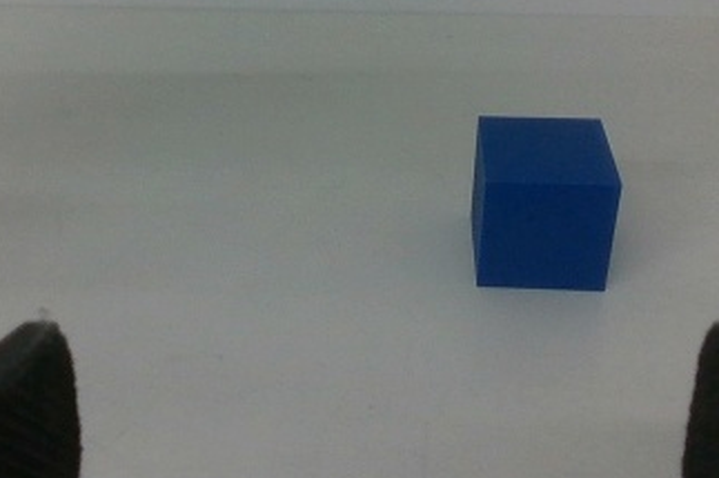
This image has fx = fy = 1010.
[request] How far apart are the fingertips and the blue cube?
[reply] Approx. 26.3 cm
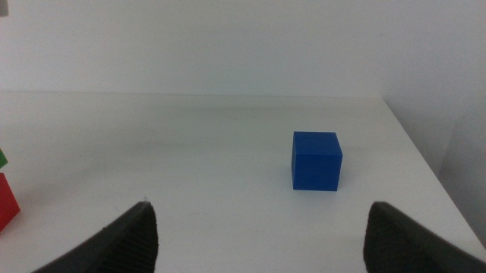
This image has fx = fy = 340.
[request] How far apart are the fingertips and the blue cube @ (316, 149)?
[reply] Approx. 26.3 cm
